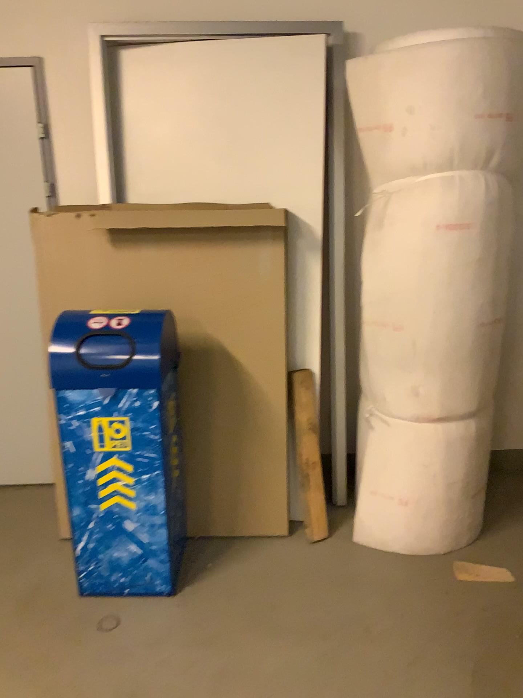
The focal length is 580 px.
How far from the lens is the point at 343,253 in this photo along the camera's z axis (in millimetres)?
2783

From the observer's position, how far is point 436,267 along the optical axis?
6.93 feet

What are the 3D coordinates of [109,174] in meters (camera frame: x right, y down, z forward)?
(-0.65, -0.71, 2.48)

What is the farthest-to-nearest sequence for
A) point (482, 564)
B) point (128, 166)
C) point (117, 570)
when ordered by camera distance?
point (128, 166)
point (482, 564)
point (117, 570)

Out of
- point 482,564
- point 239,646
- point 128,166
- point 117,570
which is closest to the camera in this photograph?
point 239,646

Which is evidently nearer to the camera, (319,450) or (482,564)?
(482,564)

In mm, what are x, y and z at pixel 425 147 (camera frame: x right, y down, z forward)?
(571, -673, 2018)

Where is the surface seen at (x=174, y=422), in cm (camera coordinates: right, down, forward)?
(-37, 35, 249)

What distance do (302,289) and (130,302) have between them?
724 millimetres

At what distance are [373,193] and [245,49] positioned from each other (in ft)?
2.67

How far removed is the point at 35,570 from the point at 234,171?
184 centimetres

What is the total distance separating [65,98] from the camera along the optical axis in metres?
2.52

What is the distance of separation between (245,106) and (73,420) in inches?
56.1

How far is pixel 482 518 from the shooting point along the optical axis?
269 centimetres

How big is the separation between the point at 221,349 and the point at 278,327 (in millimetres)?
255

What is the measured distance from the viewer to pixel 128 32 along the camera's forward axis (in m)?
2.37

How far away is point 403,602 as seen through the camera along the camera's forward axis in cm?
216

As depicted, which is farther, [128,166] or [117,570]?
[128,166]

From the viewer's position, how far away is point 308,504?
8.33 feet

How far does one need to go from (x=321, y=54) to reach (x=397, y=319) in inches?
43.6

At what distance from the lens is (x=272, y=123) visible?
2396 millimetres

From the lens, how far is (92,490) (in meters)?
2.08

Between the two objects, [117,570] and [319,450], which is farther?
[319,450]
